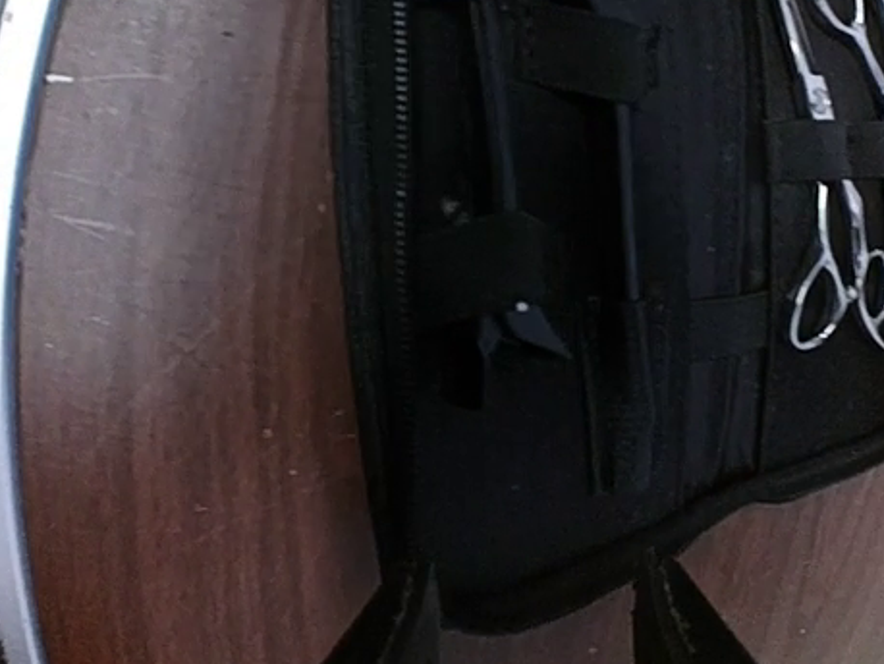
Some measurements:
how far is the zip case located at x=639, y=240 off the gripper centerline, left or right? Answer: right 2.6 cm
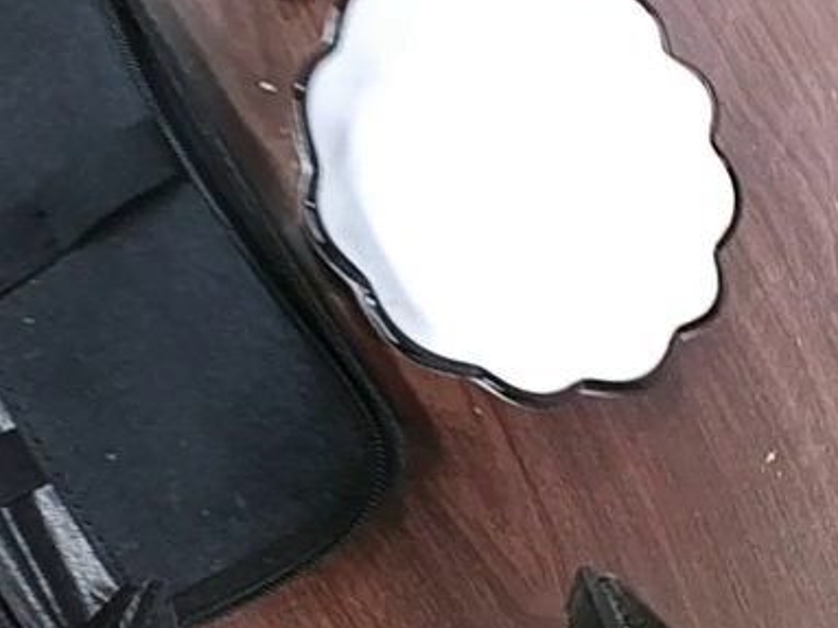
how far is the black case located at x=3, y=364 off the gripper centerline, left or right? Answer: left 9.9 cm
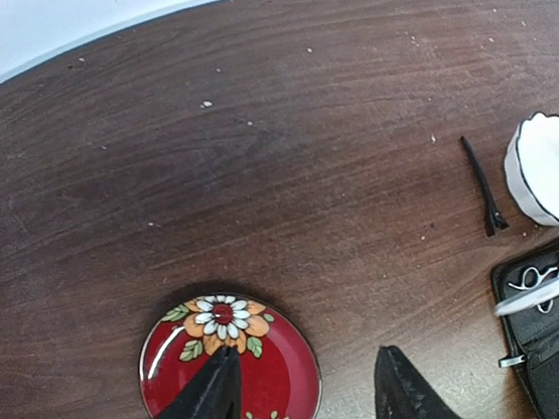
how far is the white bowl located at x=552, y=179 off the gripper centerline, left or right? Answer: right 29.9 cm
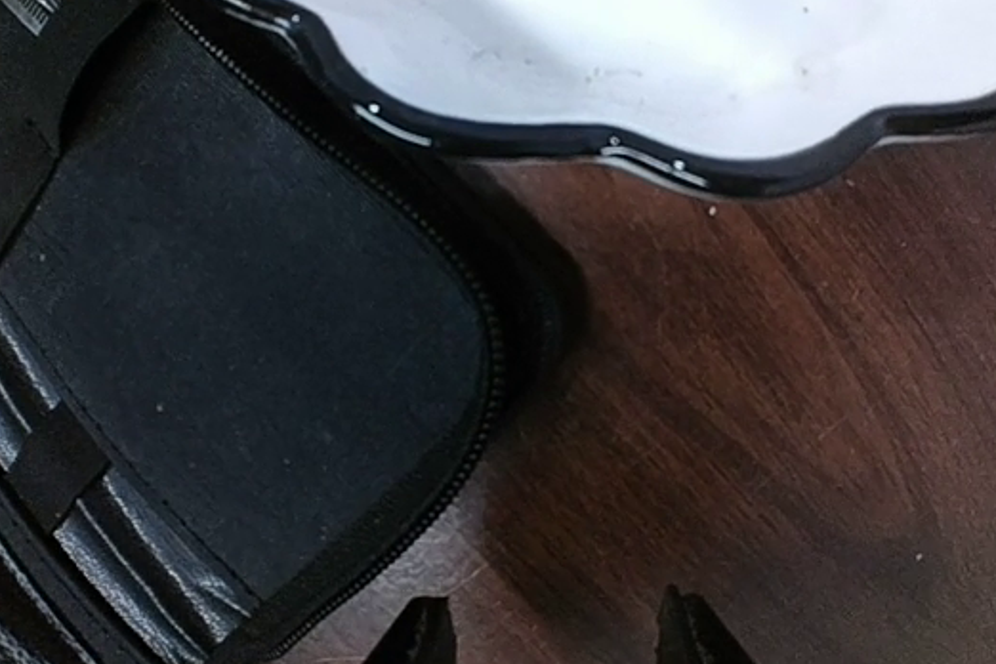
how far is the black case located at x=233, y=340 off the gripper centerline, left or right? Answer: left 5.7 cm
